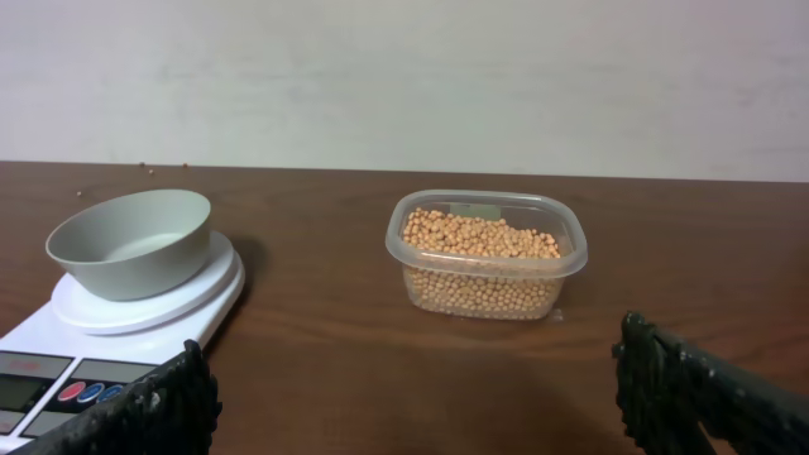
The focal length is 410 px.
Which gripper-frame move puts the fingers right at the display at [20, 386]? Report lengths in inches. 10.2 in left; 5.7 in down; 5.3 in forward
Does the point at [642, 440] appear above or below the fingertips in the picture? Below
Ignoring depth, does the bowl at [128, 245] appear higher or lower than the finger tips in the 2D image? Higher
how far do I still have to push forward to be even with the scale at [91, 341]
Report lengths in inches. Around 6.6 in
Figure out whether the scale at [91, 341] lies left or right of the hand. Left
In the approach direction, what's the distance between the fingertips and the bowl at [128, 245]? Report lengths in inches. Around 10.4 in
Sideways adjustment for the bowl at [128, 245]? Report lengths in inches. 10.1 in left
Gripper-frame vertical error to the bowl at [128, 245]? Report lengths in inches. 4.1 in down
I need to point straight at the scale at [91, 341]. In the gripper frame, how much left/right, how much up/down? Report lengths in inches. 9.2 in left; 5.3 in down
